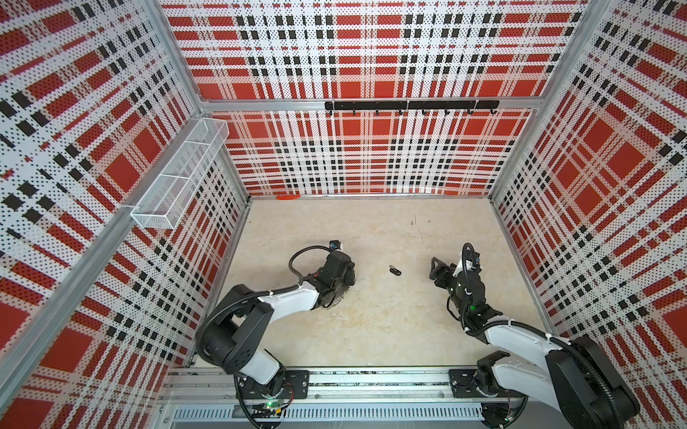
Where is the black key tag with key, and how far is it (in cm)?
(393, 269), 98.9 cm
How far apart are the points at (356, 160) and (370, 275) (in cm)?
50.5
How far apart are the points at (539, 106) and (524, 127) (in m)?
0.092
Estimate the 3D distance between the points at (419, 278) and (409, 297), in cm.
8.6
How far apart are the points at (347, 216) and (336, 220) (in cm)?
5.2
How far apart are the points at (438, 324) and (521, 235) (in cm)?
54.6
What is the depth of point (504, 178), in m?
1.162
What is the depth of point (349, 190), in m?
1.292
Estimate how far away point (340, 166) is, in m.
1.180
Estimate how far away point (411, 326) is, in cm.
86.0
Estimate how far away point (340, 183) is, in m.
1.263
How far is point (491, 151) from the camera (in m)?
1.104
